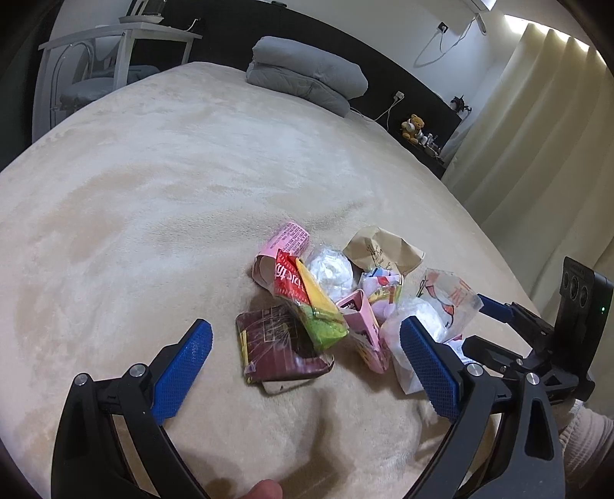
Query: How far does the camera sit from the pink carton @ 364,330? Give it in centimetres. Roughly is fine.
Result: Somewhere near 16cm.
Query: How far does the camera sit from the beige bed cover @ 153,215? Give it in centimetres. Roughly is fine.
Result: Somewhere near 18cm.
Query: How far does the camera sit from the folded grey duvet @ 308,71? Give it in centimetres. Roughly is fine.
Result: Somewhere near 98cm.
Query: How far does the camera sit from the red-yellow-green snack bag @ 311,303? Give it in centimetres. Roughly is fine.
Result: Somewhere near 14cm.
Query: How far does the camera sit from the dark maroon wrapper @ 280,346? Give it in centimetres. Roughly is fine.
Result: Somewhere near 14cm.
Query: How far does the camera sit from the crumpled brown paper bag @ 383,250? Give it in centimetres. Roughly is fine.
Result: Somewhere near 25cm.
